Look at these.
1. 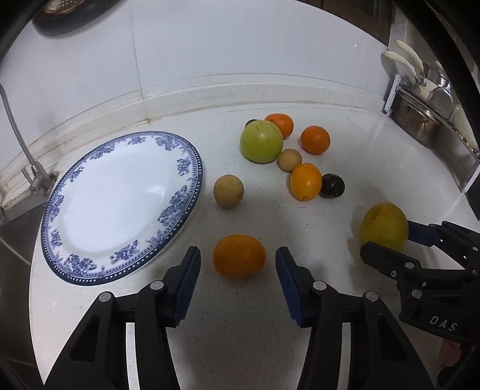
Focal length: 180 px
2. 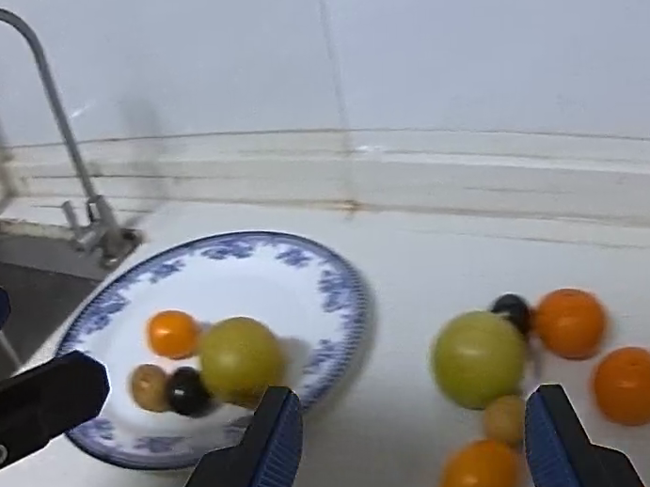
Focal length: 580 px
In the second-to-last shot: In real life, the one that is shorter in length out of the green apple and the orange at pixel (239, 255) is the orange.
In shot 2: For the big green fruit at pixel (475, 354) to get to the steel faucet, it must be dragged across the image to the left.
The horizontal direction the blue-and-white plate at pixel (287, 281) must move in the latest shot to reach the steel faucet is left.
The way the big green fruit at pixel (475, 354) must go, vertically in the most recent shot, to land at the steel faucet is up.
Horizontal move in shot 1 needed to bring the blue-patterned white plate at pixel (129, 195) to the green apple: right.
